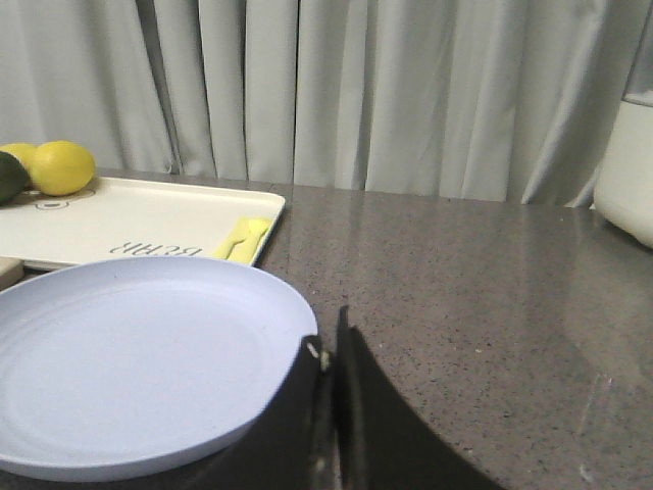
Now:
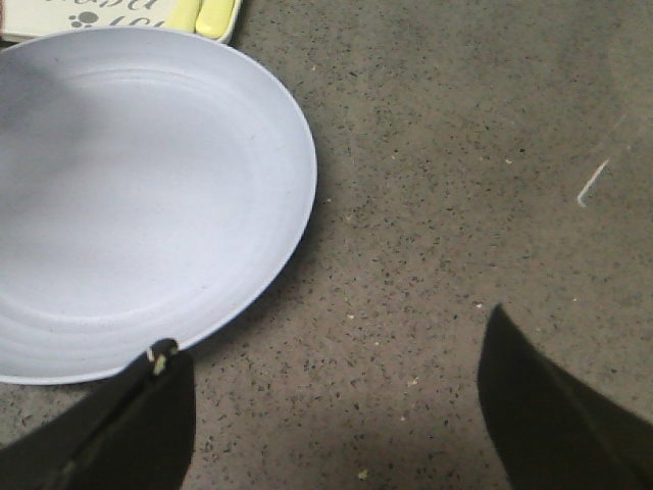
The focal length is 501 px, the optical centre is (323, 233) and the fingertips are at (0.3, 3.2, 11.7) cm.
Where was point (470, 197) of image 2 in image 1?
[450, 373]
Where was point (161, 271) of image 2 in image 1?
[179, 413]
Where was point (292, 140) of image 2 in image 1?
[298, 324]
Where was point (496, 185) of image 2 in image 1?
[471, 366]
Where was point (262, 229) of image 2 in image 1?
[270, 384]
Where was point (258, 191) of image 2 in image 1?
[267, 361]
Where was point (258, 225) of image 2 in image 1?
[266, 382]
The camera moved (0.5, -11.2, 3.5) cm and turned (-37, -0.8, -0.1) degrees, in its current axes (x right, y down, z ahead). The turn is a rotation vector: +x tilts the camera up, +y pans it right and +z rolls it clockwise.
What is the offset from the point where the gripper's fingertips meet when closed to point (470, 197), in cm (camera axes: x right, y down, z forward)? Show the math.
Same point in image 1: (450, 373)
Lens distortion: small
Without the rotation = (450, 373) rotated by (37, 0.8, 0.1) degrees = (462, 37)
Shift in y = 37 - 197 = -160 px
Pixels from centre = 37 - 233 = -196 px
Depth = (focal length × move down - pixels from centre × move ahead) / shift = (501 × (-11.2) - (-196) × 3.5) / (-160) = (-5611.2 - (-686)) / (-160) = -4925.2 / (-160) = 30.8 cm
Right of the camera = (x - centre x) × depth / focal length = (470 - 323) × 30.8 / 501 = 9.0 cm
Down from the camera = (y - centre y) × depth / focal length = (197 - 233) × 30.8 / 501 = -2.2 cm
From the fingertips = (right, down, depth) - fingertips = (9.0, -2.2, 30.8) - (0.3, 3.2, 11.7) = (8.7, -5.4, 19.1) cm
Between the fingers? no
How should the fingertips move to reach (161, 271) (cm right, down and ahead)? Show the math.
Same point in image 1: (179, 413)
Lens distortion: small
Without the rotation = (179, 413) rotated by (37, 0.8, 0.1) degrees = (189, 77)
Shift in y = 77 - 271 = -194 px
Pixels from centre = 77 - 233 = -156 px
Depth = (focal length × move down - pixels from centre × move ahead) / shift = (501 × (-11.2) - (-156) × 3.5) / (-194) = (-5611.2 - (-546)) / (-194) = -5065.2 / (-194) = 26.1 cm
Right of the camera = (x - centre x) × depth / focal length = (161 - 323) × 26.1 / 501 = -8.4 cm
Down from the camera = (y - centre y) × depth / focal length = (271 - 233) × 26.1 / 501 = 2.0 cm
From the fingertips = (right, down, depth) - fingertips = (-8.4, 2.0, 26.1) - (0.3, 3.2, 11.7) = (-8.7, -1.2, 14.4) cm
Between the fingers? no
